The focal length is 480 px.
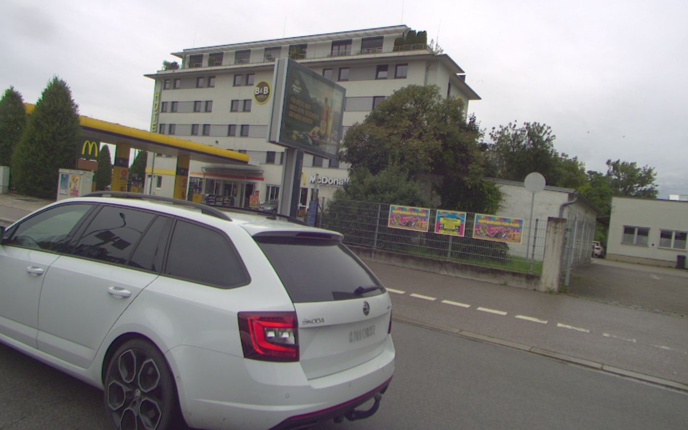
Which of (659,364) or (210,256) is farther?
(659,364)

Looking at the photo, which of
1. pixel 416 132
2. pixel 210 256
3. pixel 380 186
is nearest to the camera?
pixel 210 256

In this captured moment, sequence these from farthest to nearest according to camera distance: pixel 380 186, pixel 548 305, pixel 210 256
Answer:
pixel 380 186 > pixel 548 305 > pixel 210 256

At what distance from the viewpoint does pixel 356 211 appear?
1414cm

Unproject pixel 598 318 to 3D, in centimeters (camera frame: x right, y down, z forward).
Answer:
(494, 192, 935)

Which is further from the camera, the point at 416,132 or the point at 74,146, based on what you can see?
the point at 74,146

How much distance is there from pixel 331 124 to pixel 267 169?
109ft

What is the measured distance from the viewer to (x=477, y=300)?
32.8 feet

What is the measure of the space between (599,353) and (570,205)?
36.0 feet

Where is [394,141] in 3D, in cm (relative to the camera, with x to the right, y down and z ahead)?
(168, -238, 1612)

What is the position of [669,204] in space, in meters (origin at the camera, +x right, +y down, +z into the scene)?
(26.23, -0.77, 39.08)

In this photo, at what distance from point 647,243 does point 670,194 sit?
29.9 feet

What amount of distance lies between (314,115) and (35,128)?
16.4m

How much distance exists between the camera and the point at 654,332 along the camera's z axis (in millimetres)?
8587

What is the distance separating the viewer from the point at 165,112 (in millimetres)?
60124

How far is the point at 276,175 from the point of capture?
50.4m

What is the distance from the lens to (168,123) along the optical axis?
59706 mm

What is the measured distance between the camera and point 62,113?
82.5ft

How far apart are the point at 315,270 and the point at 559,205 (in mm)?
16232

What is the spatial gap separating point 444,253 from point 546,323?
18.6 ft

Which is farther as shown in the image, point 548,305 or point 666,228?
point 666,228

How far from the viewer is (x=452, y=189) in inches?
739

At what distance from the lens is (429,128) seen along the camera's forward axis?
54.8ft
